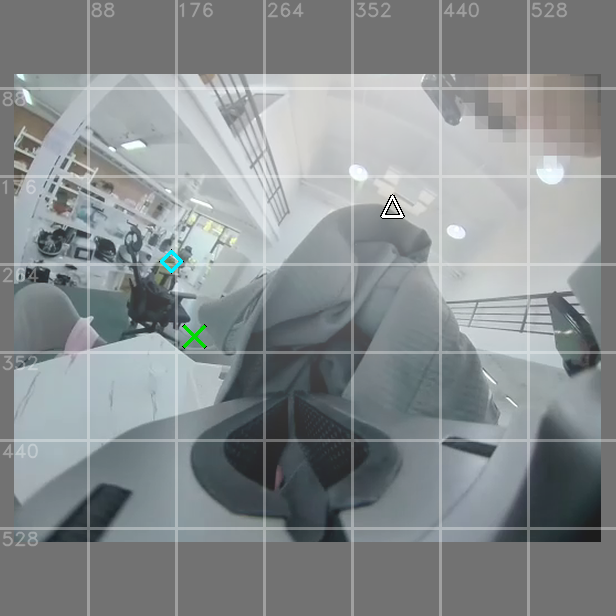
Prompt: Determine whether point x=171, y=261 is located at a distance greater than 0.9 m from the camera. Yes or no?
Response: yes

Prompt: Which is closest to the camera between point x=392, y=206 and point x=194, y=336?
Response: point x=194, y=336

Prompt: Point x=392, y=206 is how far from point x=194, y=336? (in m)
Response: 6.10 m

